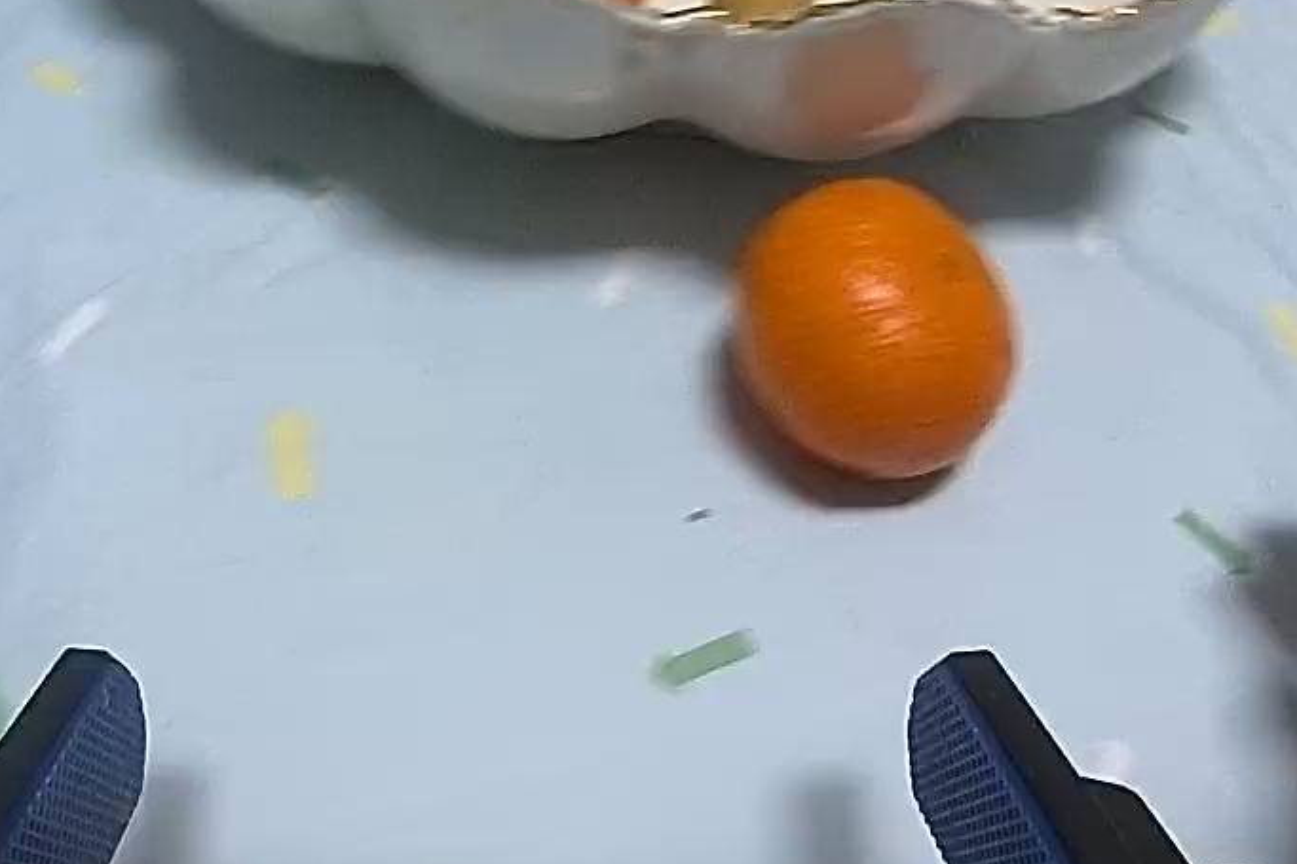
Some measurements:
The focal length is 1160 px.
Question: If one arm comes in from the left edge of the photo and another from the right, which arm is farther from the orange at (872, 337), right or left?
Answer: left

Question: If the image were mirrored left to right before planning, on which side, right or left, would the orange at (872, 337) appear?
Answer: left

